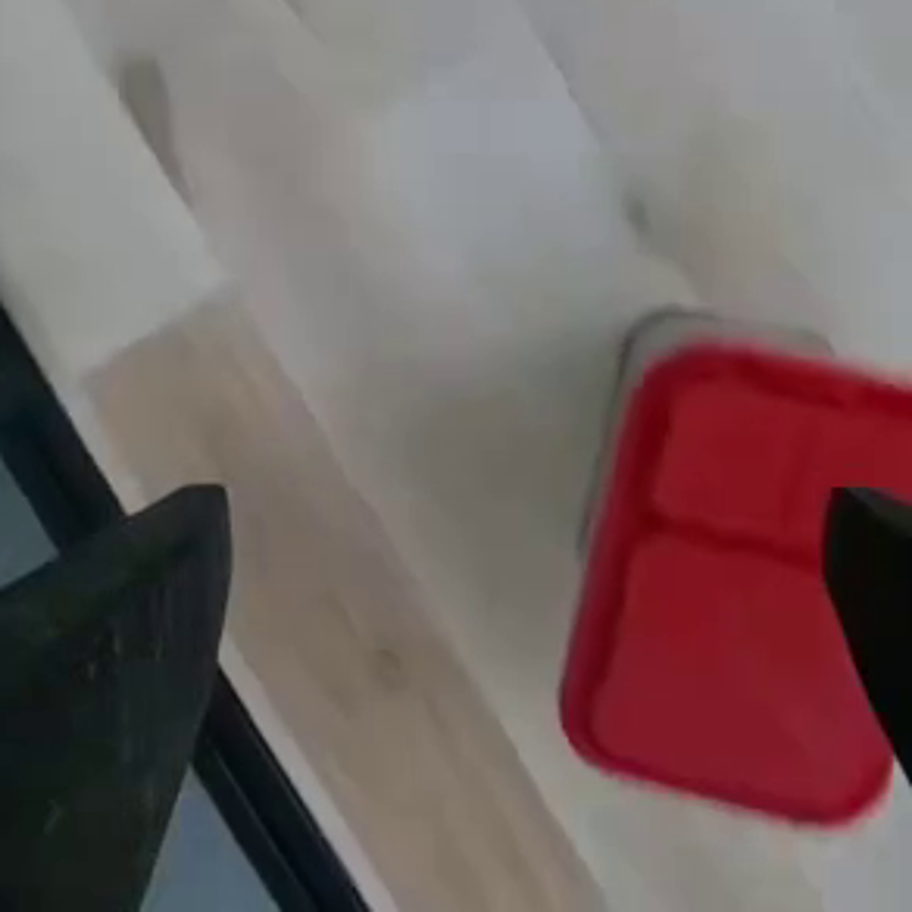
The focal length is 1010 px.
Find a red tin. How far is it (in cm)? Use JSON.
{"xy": [763, 573], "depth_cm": 13.9}
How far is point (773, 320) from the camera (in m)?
0.21
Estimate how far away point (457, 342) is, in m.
0.23
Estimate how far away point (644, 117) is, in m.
0.21
